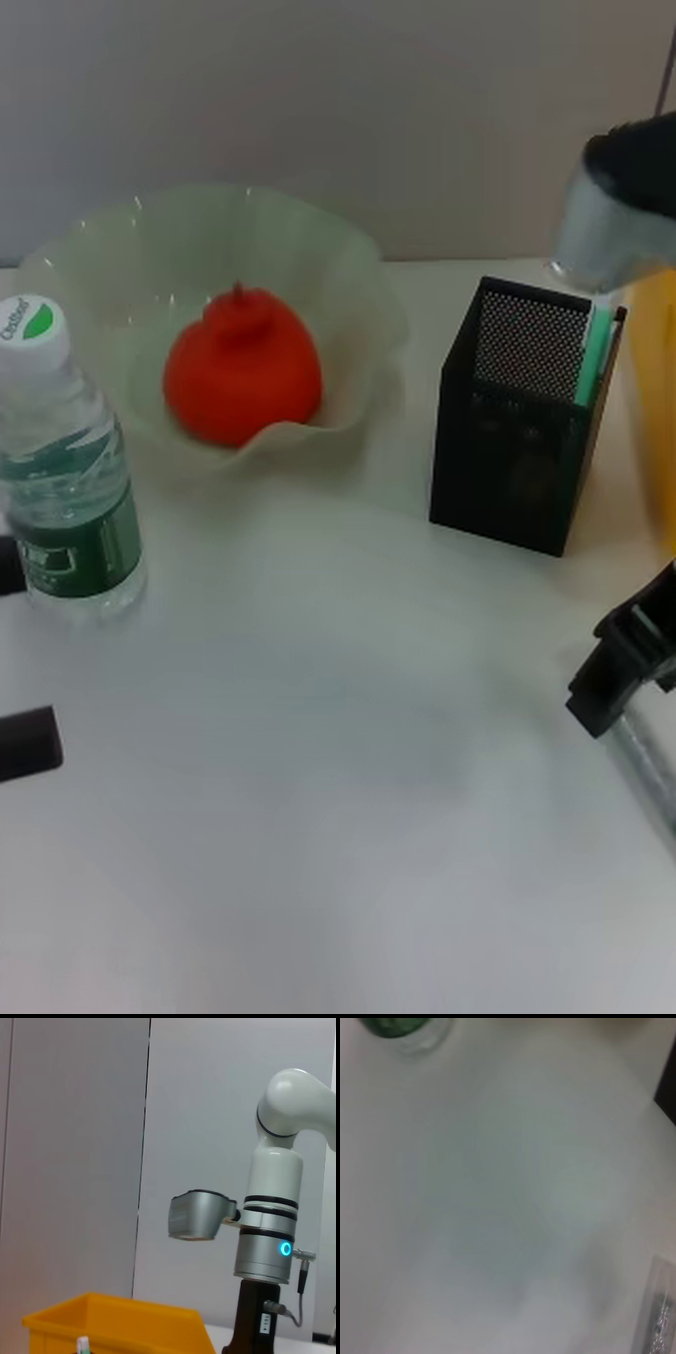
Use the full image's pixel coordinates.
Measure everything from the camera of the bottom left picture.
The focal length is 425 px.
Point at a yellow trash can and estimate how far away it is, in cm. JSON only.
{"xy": [119, 1328], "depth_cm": 63.0}
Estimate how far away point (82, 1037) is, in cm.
70.4
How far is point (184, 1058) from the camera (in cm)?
92.9
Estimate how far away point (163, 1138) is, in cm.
94.5
